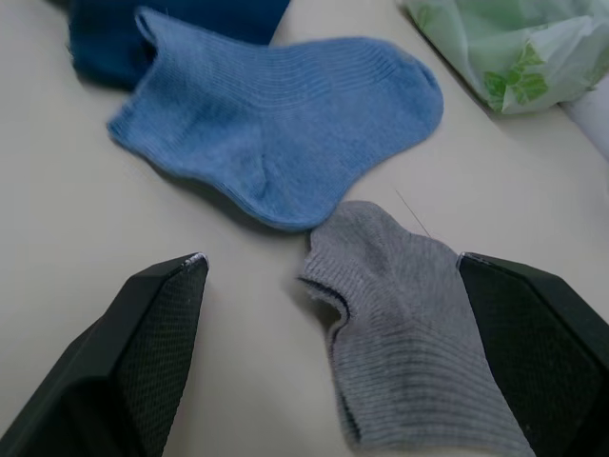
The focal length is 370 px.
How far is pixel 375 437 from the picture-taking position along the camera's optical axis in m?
0.114

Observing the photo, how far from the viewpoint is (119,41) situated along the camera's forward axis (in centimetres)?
13.6

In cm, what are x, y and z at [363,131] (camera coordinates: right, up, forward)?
(3.2, 5.0, 19.5)

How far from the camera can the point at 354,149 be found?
0.600 ft

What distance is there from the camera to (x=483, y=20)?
0.297 meters

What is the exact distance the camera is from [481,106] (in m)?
0.316

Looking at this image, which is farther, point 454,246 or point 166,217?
point 454,246

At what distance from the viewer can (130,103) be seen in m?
0.126

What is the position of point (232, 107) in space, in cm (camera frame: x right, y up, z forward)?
(-2.8, 4.8, 14.6)

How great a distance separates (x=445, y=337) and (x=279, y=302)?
69 mm

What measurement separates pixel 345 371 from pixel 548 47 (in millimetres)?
297

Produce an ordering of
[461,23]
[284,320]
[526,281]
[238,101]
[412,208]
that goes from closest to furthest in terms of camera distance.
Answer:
[526,281] < [284,320] < [238,101] < [412,208] < [461,23]

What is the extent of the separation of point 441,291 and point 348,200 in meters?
0.056

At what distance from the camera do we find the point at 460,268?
102mm

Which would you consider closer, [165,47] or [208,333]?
[208,333]

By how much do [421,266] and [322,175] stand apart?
0.190 ft

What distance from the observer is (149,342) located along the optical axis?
0.066 metres

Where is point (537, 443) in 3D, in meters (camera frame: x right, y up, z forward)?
(0.044, -0.041, 0.069)

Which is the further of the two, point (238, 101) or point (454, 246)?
point (454, 246)

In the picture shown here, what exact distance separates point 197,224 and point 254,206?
0.020m

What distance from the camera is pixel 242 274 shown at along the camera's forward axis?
4.86 inches

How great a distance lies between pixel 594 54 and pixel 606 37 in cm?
1.4

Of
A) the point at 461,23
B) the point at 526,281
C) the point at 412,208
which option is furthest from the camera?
the point at 461,23
